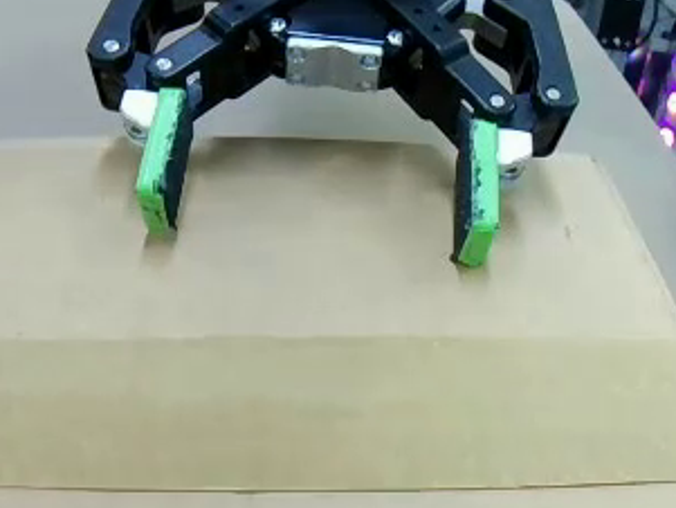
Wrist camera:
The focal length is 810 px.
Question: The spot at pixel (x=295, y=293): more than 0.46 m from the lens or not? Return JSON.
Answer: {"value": false}

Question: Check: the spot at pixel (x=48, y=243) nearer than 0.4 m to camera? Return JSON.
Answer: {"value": true}

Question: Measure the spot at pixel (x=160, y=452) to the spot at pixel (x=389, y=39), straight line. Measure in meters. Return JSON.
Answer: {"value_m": 0.146}

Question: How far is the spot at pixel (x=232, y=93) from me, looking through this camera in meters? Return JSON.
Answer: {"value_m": 0.267}

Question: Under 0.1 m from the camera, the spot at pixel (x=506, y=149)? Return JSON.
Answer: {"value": false}

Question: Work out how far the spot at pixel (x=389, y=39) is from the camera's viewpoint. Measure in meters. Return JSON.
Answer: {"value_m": 0.250}

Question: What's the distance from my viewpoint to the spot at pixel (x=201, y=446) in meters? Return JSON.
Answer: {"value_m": 0.178}

